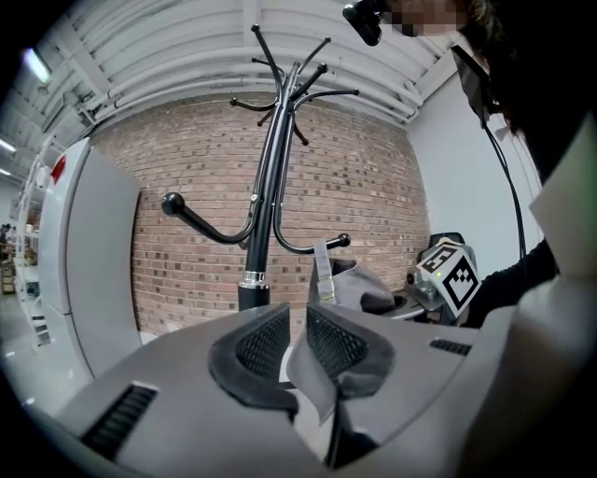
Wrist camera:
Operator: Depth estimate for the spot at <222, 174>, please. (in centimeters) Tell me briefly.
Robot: The range from the camera to the spot at <222, 174> is 87.5 centimeters.
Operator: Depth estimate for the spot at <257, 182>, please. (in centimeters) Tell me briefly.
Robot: The range from the camera to the spot at <257, 182> is 21.2 centimeters.
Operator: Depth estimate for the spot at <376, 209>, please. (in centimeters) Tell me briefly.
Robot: The range from the camera to the spot at <376, 209> is 106.7 centimeters.
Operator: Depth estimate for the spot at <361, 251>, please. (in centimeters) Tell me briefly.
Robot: The range from the camera to the spot at <361, 251> is 100.2 centimeters.
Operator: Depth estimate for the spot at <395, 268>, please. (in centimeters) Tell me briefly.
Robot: The range from the camera to the spot at <395, 268> is 105.2 centimeters.
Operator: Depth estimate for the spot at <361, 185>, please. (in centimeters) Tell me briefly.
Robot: The range from the camera to the spot at <361, 185> is 106.2 centimeters.
